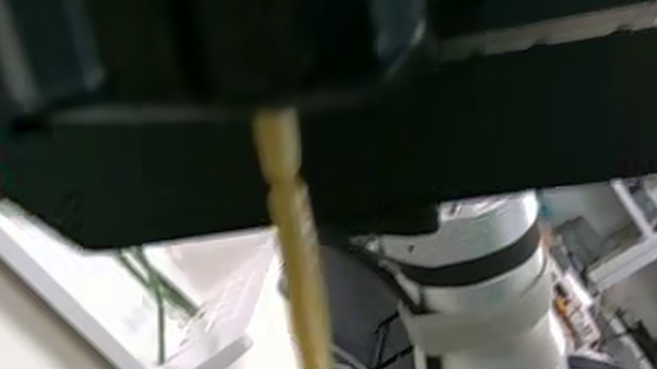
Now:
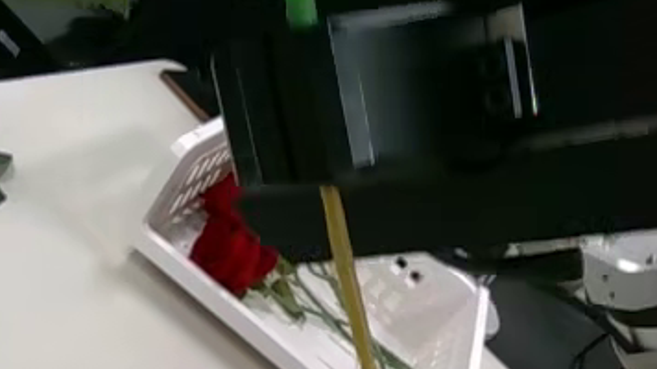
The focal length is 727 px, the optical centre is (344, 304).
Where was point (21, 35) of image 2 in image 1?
out of view
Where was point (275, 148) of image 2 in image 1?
moved
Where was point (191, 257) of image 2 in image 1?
out of view
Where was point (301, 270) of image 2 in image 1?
hidden
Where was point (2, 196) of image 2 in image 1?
out of view
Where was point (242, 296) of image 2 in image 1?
out of view
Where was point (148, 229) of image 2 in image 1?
out of view
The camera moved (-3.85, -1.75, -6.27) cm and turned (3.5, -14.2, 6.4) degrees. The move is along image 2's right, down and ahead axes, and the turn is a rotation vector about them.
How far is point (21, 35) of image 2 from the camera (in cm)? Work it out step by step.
Match in image 1: out of view, so can't triangulate
Depth by eye ≈ 200.9 cm
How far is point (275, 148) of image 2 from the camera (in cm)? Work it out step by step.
Match in image 1: it moved, so can't triangulate
Depth by eye ≈ 14.2 cm
